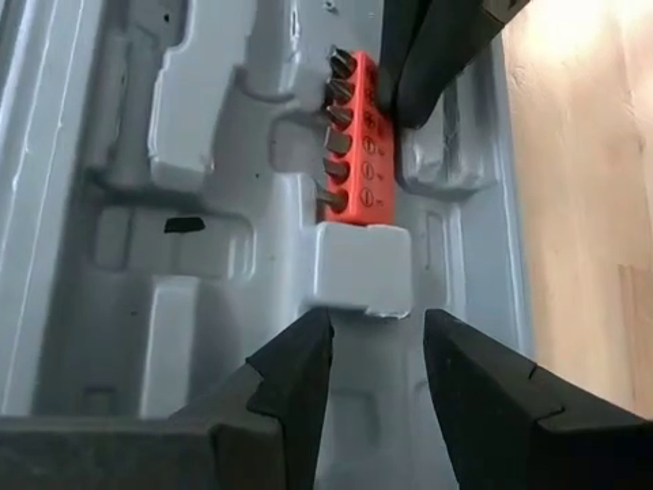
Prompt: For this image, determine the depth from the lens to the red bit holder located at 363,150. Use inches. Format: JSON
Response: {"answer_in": 4.9}

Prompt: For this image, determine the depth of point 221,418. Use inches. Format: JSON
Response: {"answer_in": 2.2}

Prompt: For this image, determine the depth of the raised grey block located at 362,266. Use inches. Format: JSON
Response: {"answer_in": 4.5}

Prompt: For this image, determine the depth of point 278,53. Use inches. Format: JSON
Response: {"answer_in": 4.9}

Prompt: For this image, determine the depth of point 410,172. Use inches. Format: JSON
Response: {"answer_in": 5.3}

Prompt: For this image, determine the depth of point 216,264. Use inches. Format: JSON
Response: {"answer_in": 4.3}

